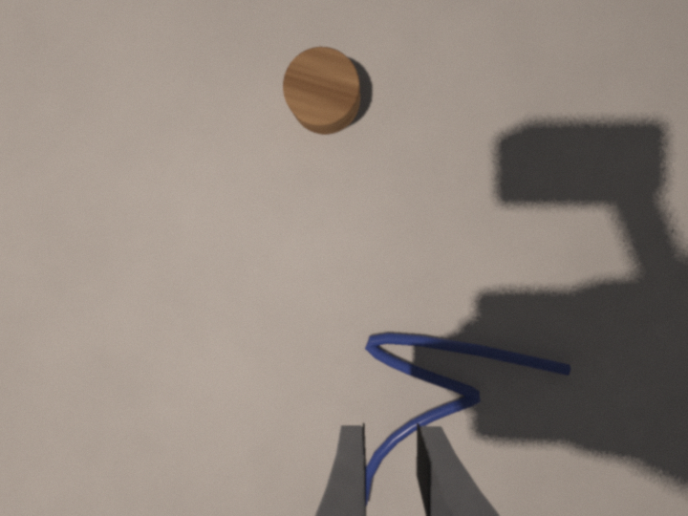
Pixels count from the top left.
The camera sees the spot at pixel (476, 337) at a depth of 22 cm.
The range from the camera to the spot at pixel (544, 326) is 22 cm.
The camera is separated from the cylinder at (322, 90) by 20 cm.
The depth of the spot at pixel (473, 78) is 21 cm.
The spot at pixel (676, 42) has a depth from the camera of 21 cm.
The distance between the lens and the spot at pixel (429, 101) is 22 cm.
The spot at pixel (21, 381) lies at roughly 24 cm from the camera.
